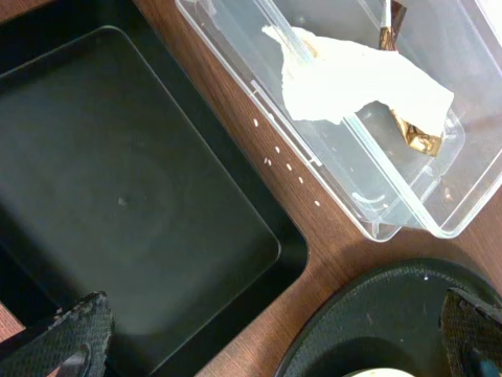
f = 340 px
(1) Give the along-axis distance from the fingertip plane to the shallow black rectangular tray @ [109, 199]. No need to be exact. Reply in plain English.
Solution: Something like 0.17 meters.
(2) Exercise: find the lateral displacement from the fingertips to the shallow black rectangular tray. No need to be exact. Reply in plain English.
Solution: 0.14 meters left, approximately.
